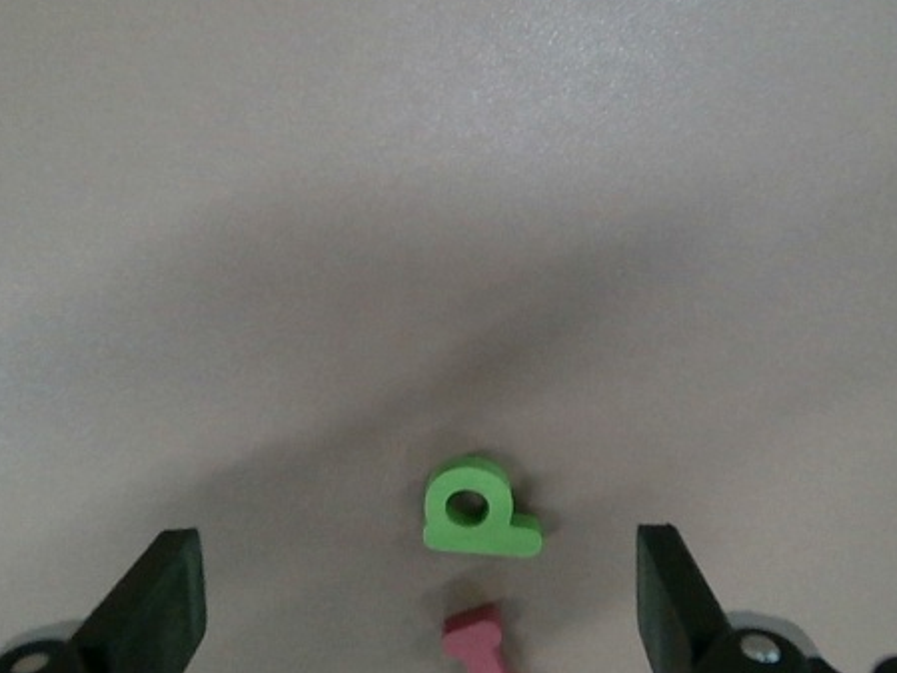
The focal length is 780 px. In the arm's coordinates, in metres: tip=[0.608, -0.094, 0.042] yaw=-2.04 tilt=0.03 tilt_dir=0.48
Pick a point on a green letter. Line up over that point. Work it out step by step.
Green letter: at (476, 508)
Spot straight below the gripper: (434, 466)
Error right in the image ≈ 0.011 m
Error up in the image ≈ -0.013 m
Image right, in the arm's axes = (cos(yaw), sin(yaw)) = (cos(-2.04), sin(-2.04)) = (-0.452, -0.892)
Image up, in the arm's axes = (-sin(yaw), cos(yaw)) = (0.892, -0.452)
Move = error right × image right + error up × image up = 0.011 × (-0.452, -0.892) + (-0.013) × (0.892, -0.452) = (-0.017, -0.004) m
New position = tip + move = (0.608, -0.094) + (-0.017, -0.004) = (0.591, -0.098) m
Length of the move = √((-0.017)² + (-0.004)²) = 0.017 m
Lined up before the move (within 0.02 m)? 0.017 < 0.02, so yes
